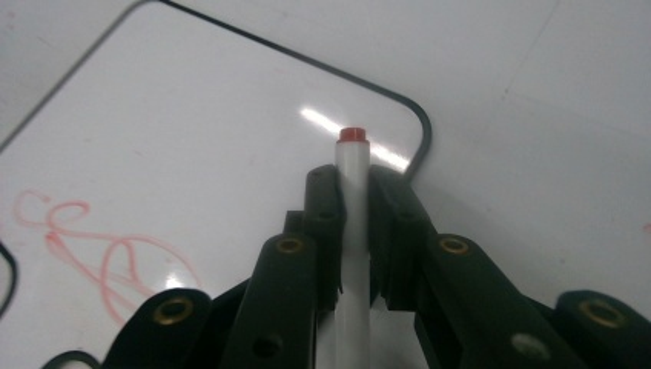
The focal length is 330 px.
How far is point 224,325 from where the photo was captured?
0.067m

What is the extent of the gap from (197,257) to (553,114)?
6.09 inches

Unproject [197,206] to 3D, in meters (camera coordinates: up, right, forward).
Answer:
(-0.009, -0.056, 0.147)

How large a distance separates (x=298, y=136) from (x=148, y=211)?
0.252 feet

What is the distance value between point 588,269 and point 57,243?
8.63 inches

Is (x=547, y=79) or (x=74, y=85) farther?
(x=74, y=85)

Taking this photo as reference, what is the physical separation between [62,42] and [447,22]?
239 mm

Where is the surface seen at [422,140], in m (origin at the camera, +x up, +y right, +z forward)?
(0.018, 0.040, 0.135)

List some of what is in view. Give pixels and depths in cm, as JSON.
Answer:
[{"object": "white marker", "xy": [353, 231], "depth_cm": 9.7}, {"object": "small whiteboard", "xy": [192, 139], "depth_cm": 16.1}]

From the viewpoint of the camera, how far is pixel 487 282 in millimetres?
61

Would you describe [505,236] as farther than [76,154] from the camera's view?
No

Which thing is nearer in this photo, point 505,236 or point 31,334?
point 505,236

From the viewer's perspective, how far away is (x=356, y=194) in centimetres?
9.7

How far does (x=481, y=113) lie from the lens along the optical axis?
0.450ft

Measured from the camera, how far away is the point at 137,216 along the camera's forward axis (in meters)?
0.152

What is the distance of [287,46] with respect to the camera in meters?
0.172

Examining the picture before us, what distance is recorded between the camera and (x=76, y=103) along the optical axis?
0.189m

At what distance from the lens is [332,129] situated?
5.73 inches
